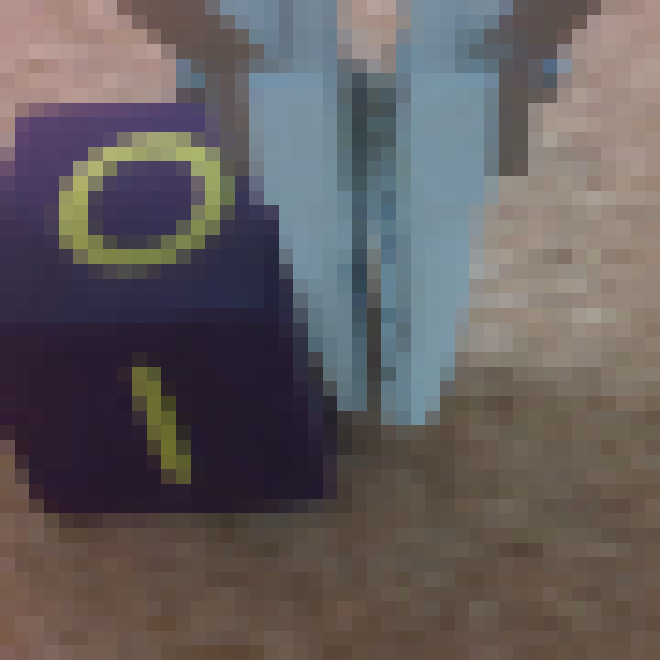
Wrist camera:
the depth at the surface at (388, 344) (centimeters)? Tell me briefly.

Looks like 17.5 centimetres.

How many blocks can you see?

One

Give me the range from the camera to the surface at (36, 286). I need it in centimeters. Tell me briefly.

That's 17.2 centimetres.

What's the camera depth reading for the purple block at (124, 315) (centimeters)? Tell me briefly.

Maybe 16.8 centimetres.

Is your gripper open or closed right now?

Closed, or very nearly so

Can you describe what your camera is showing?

Pale blue gripper fingers point down beside a dark purple block marked with a yellow ring and a short yellow line, on a blurry brownish surface.

